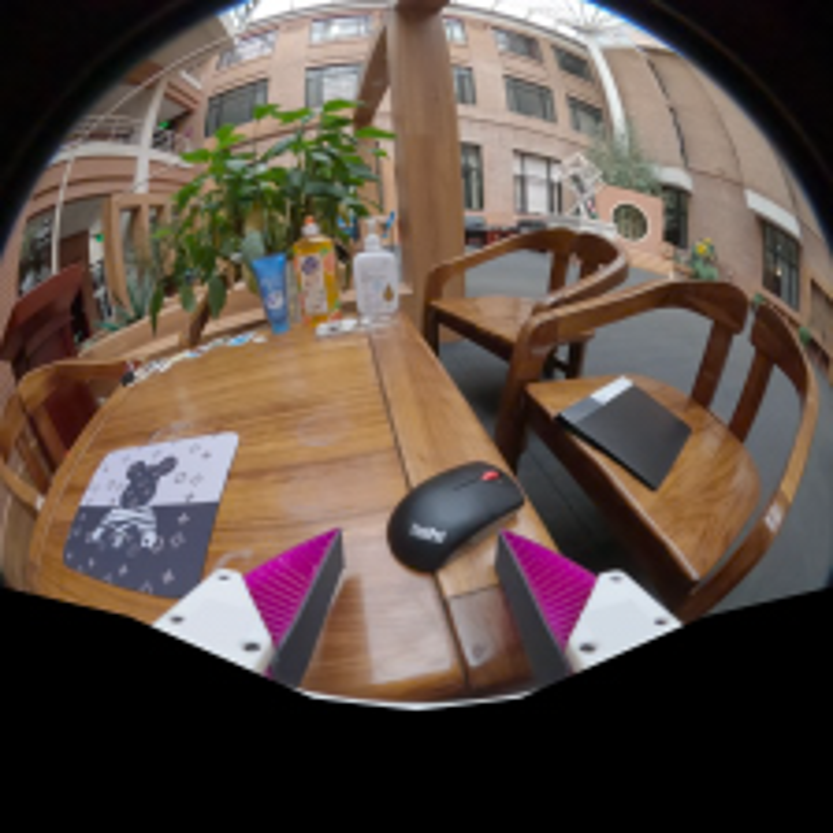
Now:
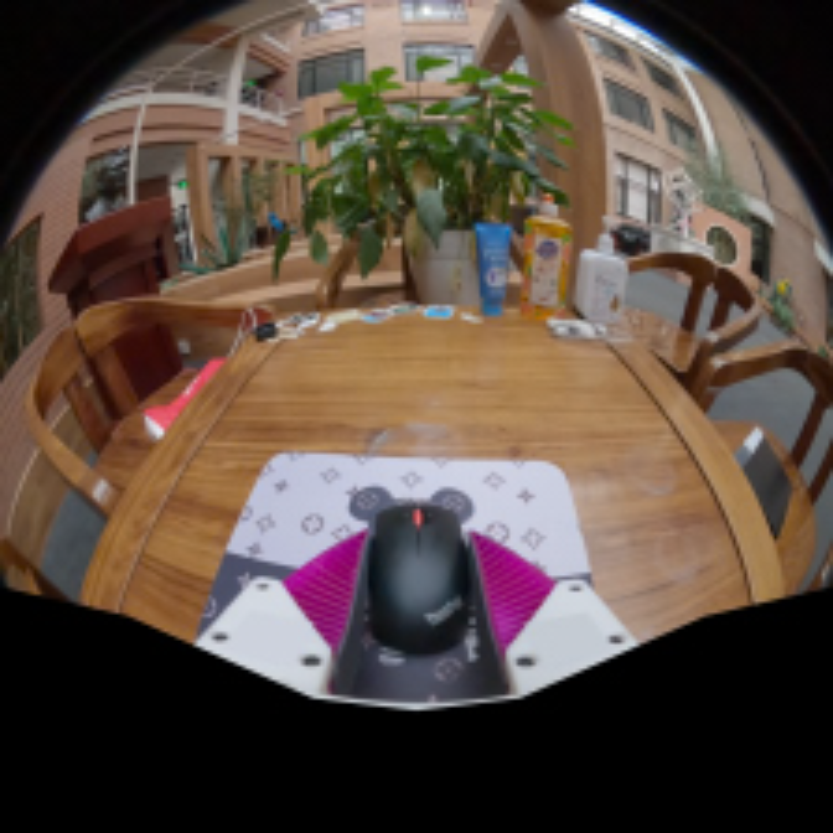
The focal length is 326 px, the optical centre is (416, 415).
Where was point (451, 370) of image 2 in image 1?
[217, 382]
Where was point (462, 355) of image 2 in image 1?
[232, 369]
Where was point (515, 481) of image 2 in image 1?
[205, 447]
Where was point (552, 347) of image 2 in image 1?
[308, 347]
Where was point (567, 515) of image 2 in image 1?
[225, 464]
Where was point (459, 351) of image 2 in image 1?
[232, 367]
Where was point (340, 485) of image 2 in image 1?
[127, 463]
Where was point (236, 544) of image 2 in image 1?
[84, 500]
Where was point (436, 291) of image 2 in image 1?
hidden
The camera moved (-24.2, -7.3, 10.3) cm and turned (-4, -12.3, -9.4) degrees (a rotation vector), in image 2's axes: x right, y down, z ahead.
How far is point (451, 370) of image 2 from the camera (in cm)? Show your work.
In image 1: (217, 382)
Lens distortion: too large to triangulate
Depth: about 39.1 cm
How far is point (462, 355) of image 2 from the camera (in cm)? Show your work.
In image 1: (232, 369)
Lens distortion: too large to triangulate
Depth: about 42.1 cm
